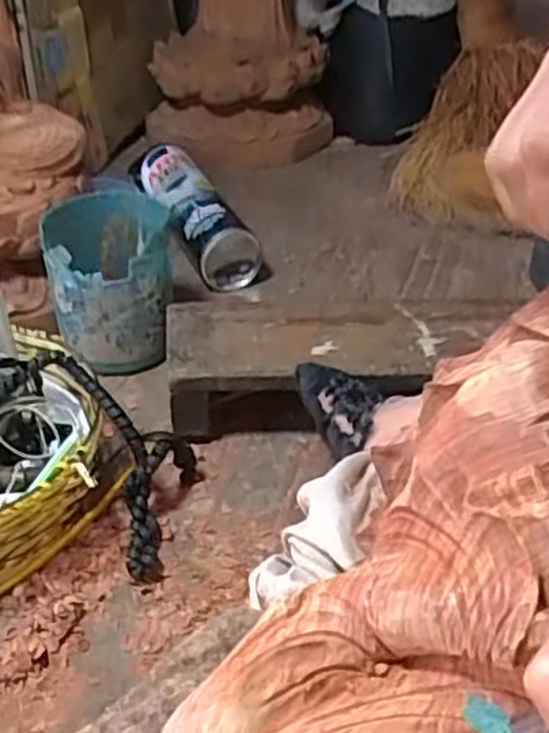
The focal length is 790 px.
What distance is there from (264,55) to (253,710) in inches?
38.31

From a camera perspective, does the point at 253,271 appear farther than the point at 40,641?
Yes

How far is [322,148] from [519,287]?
392 mm

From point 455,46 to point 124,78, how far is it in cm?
42.7

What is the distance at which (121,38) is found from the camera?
1054mm

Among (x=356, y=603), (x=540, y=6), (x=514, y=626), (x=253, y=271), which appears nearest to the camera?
(x=514, y=626)

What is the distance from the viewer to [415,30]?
44.41 inches

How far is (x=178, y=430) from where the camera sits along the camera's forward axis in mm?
614

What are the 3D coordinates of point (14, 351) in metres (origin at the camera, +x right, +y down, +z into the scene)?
(-0.204, -0.011, 0.609)

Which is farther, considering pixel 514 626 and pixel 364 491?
pixel 364 491

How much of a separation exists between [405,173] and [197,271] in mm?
316

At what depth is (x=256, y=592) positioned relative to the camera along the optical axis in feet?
1.345

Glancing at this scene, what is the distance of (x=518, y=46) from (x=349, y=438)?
0.735m

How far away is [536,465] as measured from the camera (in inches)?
10.77

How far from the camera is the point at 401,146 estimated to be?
110.5 cm

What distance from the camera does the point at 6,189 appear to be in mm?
683

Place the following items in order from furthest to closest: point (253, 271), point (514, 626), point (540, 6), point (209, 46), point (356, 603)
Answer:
point (540, 6) > point (209, 46) > point (253, 271) > point (356, 603) > point (514, 626)

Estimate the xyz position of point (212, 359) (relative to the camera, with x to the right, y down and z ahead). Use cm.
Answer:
(-4.8, -0.2, 60.5)

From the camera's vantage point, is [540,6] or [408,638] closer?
[408,638]

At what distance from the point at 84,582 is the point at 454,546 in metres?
0.284

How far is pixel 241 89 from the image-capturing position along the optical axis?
1041 millimetres

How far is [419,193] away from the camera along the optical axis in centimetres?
100.3

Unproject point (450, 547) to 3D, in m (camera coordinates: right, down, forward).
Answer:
(0.062, 0.067, 0.292)
